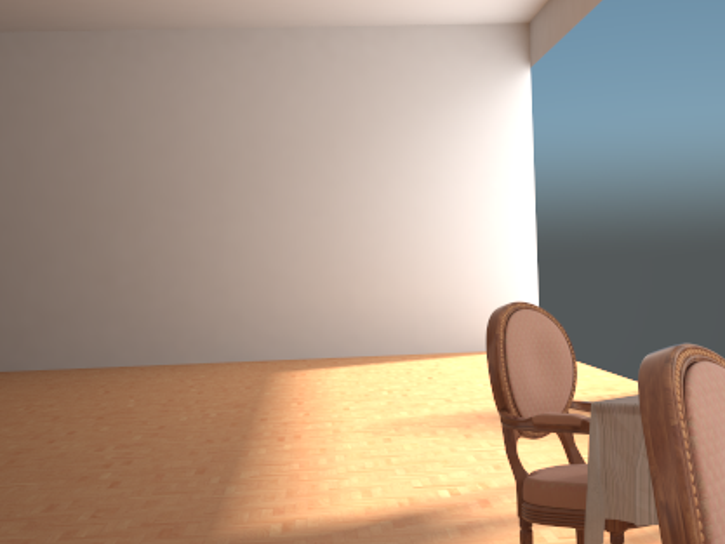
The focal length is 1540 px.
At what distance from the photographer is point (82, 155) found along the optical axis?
18.7m

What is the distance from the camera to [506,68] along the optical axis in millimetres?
18816

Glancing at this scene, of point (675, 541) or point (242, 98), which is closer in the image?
point (675, 541)

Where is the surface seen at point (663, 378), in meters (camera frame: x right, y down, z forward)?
(0.37, 0.13, 1.88)

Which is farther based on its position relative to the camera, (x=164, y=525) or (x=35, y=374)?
(x=35, y=374)

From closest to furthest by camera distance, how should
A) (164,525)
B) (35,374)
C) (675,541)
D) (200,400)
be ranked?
(675,541), (164,525), (200,400), (35,374)

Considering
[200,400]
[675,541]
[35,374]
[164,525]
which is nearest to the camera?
[675,541]

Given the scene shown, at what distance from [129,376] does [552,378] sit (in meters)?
12.6

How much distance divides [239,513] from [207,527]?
351mm

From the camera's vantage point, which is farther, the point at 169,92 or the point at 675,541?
the point at 169,92

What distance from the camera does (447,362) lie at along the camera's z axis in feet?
55.6

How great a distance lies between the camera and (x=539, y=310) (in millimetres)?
4697

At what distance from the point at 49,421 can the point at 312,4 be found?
703 centimetres

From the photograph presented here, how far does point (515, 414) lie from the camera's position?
14.8 ft

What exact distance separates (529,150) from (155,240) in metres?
4.64

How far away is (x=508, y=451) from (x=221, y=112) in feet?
47.8

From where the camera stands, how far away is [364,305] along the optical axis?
61.6ft

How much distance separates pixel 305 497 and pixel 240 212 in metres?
11.7

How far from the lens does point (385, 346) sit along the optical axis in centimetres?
1877

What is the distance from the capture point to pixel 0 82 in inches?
733

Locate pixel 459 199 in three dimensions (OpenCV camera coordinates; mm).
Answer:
(1193, -890, 18800)

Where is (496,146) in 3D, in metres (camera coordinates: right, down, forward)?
(1.64, -1.53, 18.82)

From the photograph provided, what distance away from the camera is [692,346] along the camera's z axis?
200 cm
